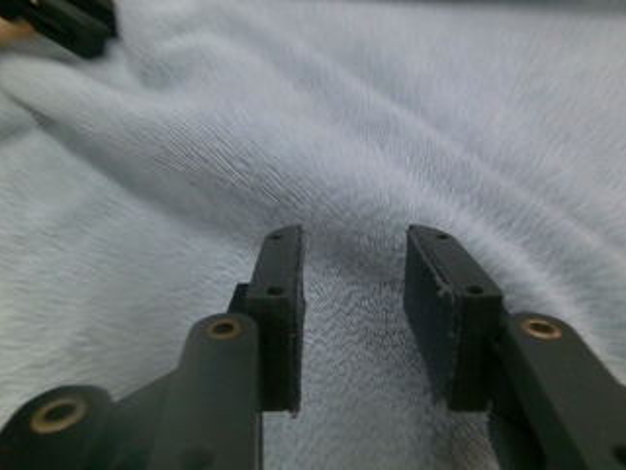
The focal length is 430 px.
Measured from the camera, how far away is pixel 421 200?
16.2 cm

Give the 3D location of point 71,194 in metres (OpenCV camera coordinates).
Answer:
(-0.108, -0.018, 0.191)

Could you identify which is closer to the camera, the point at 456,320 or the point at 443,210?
the point at 456,320

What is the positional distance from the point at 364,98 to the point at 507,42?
0.090 meters

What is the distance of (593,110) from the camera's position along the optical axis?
191 mm

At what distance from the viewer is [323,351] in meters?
0.140

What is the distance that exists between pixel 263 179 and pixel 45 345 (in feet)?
0.318

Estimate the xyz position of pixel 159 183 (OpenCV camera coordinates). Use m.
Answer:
(-0.066, -0.022, 0.183)

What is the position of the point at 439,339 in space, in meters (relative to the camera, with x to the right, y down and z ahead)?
(0.024, 0.020, 0.081)

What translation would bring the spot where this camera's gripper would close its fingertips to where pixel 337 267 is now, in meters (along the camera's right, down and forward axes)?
(-0.001, 0.006, 0.047)

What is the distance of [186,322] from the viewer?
0.500 ft

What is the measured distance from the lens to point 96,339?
0.148 meters

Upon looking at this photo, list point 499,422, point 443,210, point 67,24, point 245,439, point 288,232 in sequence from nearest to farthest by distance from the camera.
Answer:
point 245,439
point 499,422
point 288,232
point 443,210
point 67,24

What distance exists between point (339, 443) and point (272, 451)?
0.070 ft

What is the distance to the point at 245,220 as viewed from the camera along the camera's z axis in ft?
0.561

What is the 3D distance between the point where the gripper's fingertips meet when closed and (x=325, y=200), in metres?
0.052

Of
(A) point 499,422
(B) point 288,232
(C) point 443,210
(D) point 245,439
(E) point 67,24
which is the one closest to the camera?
(D) point 245,439

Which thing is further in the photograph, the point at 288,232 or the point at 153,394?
the point at 288,232

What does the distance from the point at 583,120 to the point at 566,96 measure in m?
0.016

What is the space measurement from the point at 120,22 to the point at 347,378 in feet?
0.809

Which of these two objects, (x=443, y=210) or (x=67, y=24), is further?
(x=67, y=24)

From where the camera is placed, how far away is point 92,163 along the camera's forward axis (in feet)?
0.651

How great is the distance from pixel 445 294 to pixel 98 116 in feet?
0.600

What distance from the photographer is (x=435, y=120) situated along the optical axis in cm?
19.5

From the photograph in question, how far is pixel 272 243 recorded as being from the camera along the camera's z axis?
9.3 cm

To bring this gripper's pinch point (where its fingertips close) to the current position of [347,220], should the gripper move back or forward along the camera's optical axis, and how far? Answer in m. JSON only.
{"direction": "forward", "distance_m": 0.043}

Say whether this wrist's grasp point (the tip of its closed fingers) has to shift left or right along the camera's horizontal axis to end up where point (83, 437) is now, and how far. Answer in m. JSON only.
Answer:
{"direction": "left", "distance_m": 0.039}
